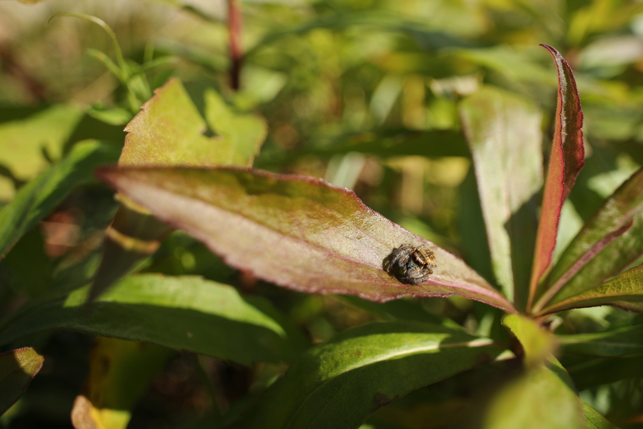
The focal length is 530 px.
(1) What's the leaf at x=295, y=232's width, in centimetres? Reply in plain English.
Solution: I'd say 1.6cm.
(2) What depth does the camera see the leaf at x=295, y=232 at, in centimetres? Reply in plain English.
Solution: Close to 7.9cm.
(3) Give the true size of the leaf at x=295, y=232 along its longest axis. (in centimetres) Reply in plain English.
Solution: That's around 6.3cm.
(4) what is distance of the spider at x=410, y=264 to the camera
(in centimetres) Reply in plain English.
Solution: 8.6cm.
